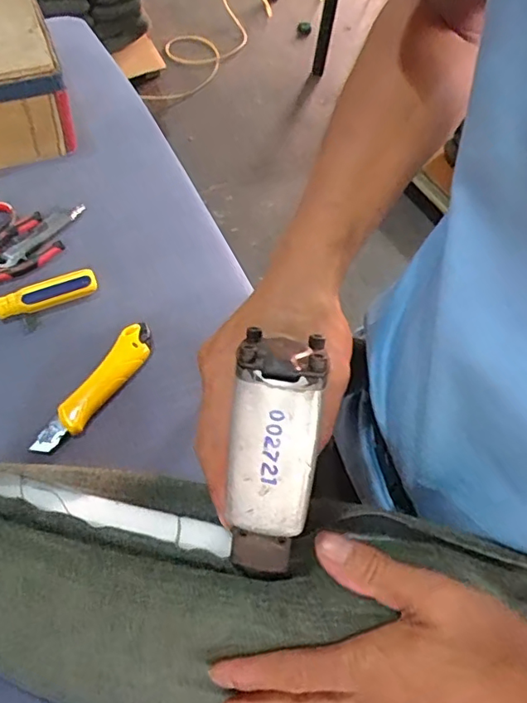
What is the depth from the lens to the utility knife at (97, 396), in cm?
54.8
